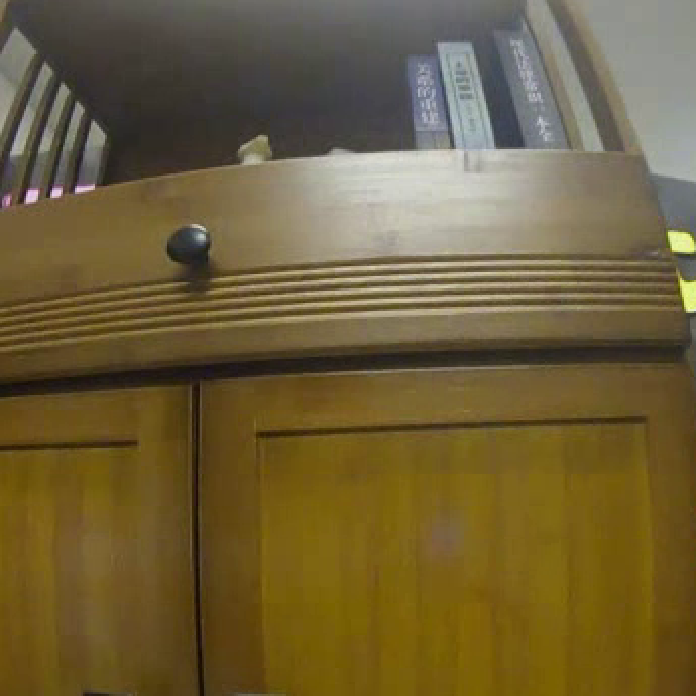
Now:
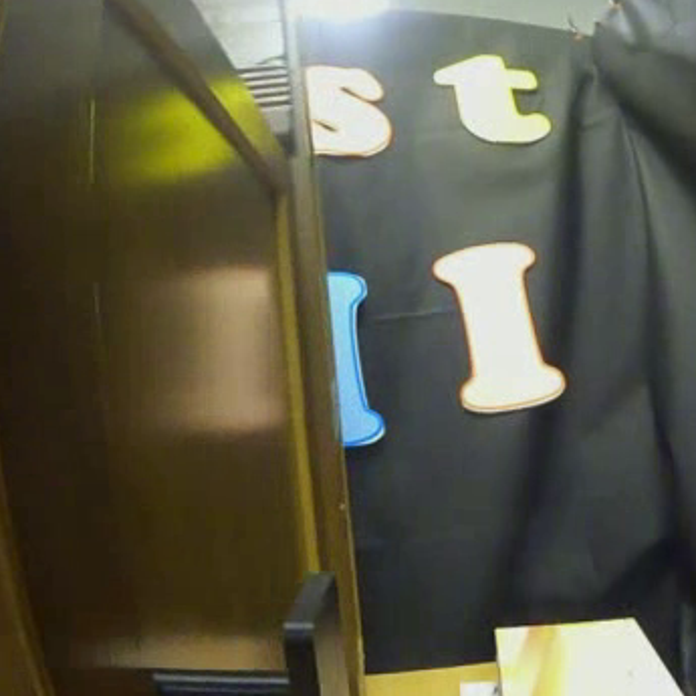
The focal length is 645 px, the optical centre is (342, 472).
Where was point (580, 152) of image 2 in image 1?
out of view
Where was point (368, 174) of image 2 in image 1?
hidden
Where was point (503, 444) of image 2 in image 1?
hidden
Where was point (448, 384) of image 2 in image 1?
hidden
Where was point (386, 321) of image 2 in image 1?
hidden
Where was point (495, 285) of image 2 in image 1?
hidden
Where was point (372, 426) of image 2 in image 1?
hidden
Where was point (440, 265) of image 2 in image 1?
hidden
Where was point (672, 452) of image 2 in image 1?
out of view
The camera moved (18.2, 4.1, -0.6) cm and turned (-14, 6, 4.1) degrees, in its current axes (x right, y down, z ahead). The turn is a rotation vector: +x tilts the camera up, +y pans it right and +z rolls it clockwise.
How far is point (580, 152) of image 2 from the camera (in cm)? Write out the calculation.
In image 1: out of view, so can't triangulate
Depth ≈ 104.2 cm
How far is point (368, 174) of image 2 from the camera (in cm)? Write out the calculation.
In image 1: hidden, so can't triangulate
Depth ≈ 102.2 cm
